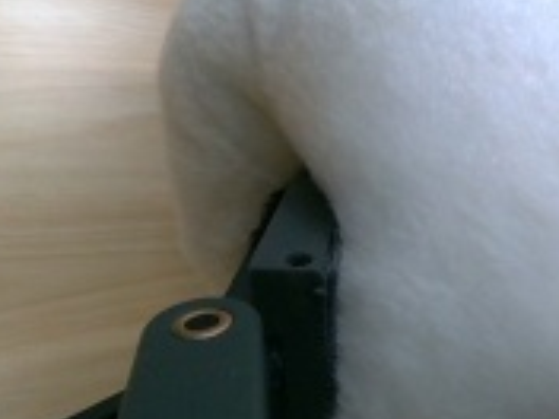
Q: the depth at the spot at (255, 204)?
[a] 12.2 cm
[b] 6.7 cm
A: a
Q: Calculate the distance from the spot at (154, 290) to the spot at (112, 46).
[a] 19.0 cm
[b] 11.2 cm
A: b
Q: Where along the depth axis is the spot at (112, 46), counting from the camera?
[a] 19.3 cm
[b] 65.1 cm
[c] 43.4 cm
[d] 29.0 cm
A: d
